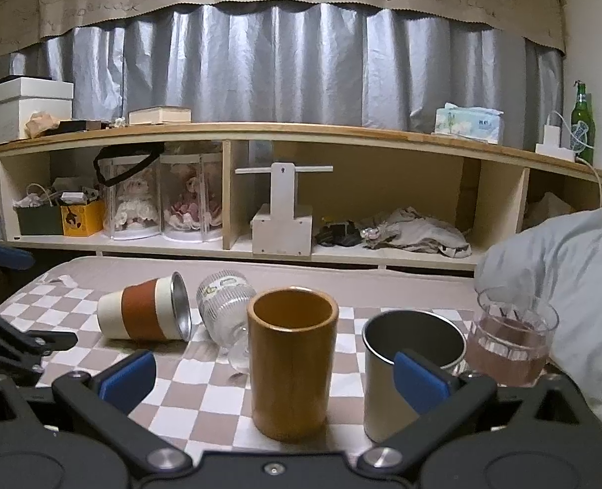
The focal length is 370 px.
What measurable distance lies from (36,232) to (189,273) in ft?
1.890

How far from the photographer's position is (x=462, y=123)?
2.782 feet

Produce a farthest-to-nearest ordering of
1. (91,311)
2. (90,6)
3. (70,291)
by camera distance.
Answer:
(90,6) → (70,291) → (91,311)

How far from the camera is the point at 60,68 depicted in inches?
38.57

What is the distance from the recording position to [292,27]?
3.130 ft

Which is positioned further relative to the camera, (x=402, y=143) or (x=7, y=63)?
(x=7, y=63)

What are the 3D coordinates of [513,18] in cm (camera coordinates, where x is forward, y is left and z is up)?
(87.4, -69.2, 73.0)

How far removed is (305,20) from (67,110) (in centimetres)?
78.2

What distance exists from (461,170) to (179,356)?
935mm

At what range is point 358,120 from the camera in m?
1.029

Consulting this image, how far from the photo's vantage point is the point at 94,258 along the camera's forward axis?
0.796 m

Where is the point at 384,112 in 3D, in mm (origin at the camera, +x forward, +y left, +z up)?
(1015, -246, 386)

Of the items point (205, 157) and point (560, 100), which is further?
point (560, 100)

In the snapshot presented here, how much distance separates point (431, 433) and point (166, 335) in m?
0.381

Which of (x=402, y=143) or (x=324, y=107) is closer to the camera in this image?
(x=402, y=143)

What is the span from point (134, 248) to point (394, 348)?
71.3 centimetres

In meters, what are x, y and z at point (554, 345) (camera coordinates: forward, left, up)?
(0.465, -0.403, -0.151)

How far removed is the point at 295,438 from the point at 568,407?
0.264 m

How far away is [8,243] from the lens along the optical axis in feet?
2.732

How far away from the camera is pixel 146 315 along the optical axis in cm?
38.2

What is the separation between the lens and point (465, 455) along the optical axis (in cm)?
5.2

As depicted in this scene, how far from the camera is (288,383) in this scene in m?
0.265

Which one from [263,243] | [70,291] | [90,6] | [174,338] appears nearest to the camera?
[174,338]
